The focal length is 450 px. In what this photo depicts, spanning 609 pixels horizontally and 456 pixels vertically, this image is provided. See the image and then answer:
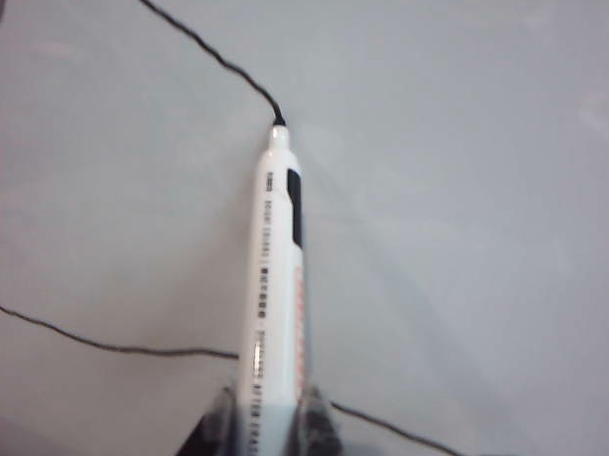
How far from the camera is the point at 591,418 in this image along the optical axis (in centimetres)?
15.7

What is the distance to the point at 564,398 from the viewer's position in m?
0.159

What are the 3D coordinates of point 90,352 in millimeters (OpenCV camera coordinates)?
(-114, 66, 241)

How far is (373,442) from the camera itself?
194 mm

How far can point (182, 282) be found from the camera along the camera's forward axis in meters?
0.204

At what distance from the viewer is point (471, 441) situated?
0.583 feet

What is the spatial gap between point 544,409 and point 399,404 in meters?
0.053

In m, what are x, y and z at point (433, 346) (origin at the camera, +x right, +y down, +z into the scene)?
(0.048, 0.045, 0.169)

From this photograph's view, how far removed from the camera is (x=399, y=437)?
188 millimetres

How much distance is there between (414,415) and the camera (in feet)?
0.599

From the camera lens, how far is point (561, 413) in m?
0.161

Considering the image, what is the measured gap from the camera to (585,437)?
0.160 m

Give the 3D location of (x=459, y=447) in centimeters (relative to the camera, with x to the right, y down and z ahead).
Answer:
(6.2, 8.8, 18.0)
